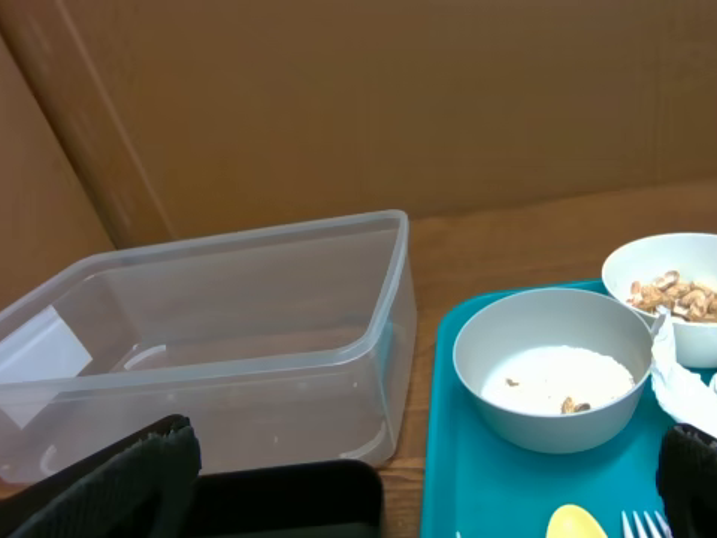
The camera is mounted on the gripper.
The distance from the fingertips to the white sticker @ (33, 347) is 17.0 in.
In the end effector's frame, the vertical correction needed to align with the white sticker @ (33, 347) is 6.0 in down.
